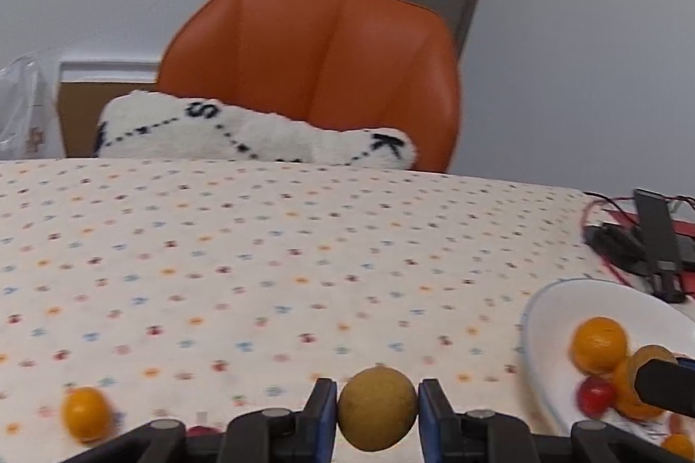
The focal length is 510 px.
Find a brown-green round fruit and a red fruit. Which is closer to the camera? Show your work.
Brown-green round fruit: pixel (376, 407), depth ~ 14.1 cm
Red fruit: pixel (596, 395), depth ~ 27.8 cm
Compare the depths: 14.1 < 27.8
Closer: brown-green round fruit
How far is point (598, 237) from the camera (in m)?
0.510
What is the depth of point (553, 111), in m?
1.329
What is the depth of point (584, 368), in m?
0.308
